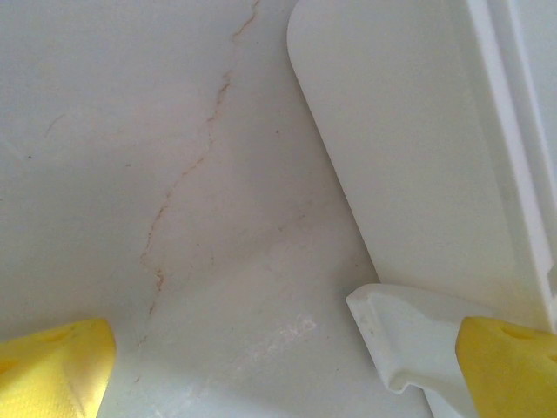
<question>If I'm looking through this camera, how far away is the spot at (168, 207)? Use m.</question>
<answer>0.104 metres.</answer>
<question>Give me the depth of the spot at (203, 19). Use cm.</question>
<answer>10.4 centimetres.</answer>
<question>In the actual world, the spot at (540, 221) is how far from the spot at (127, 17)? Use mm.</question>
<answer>120 millimetres.</answer>
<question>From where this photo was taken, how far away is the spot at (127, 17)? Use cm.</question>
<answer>9.5 centimetres.</answer>
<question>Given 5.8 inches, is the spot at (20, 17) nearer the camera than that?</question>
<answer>Yes.</answer>
